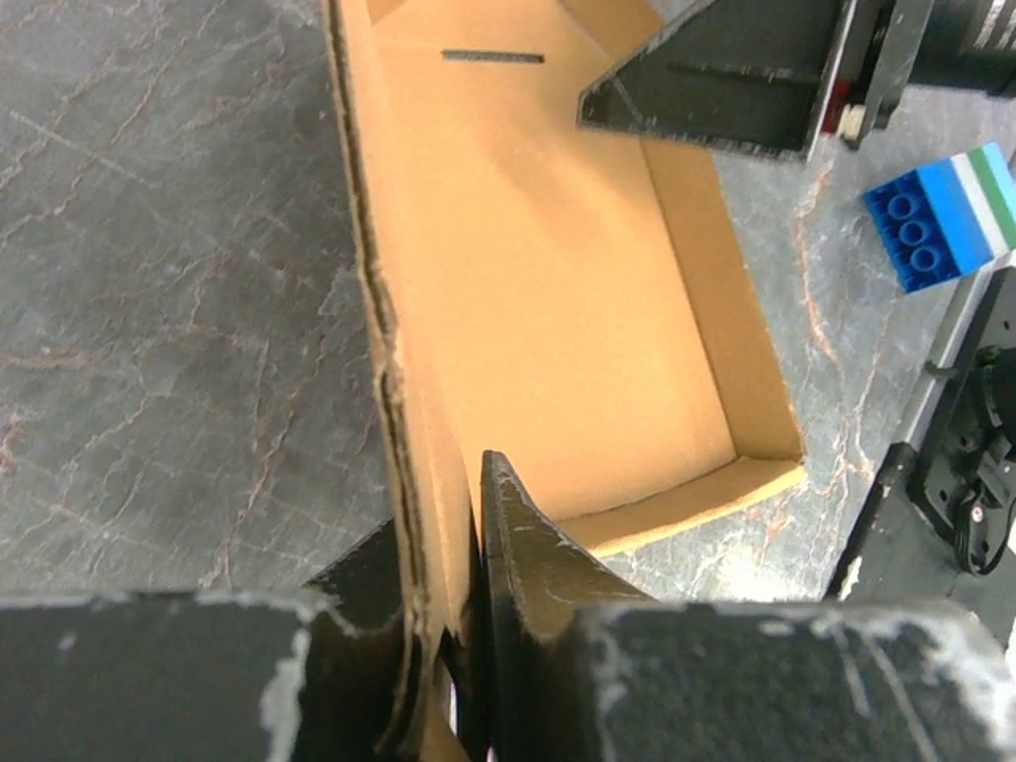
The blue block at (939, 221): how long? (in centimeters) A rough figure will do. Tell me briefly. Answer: around 6 cm
